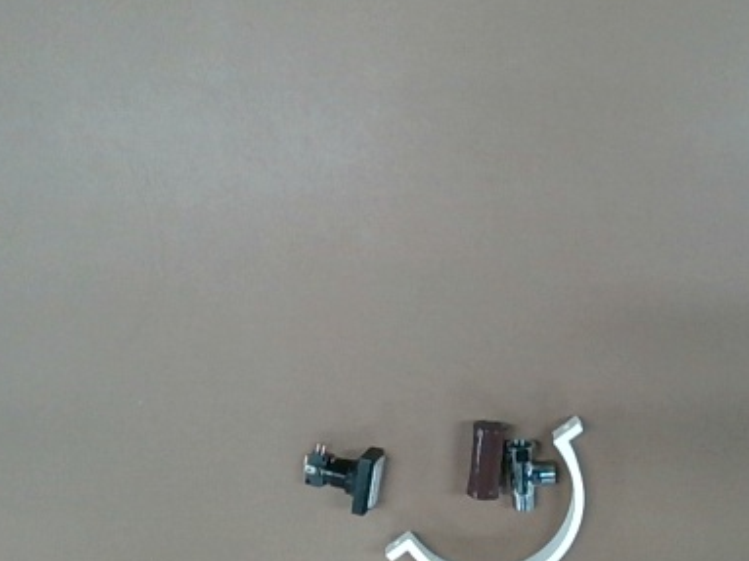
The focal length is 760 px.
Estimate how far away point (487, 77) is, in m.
0.597
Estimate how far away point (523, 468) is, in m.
0.629
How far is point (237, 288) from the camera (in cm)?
63.0
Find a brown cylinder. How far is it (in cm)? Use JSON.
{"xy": [487, 431], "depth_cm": 61.8}
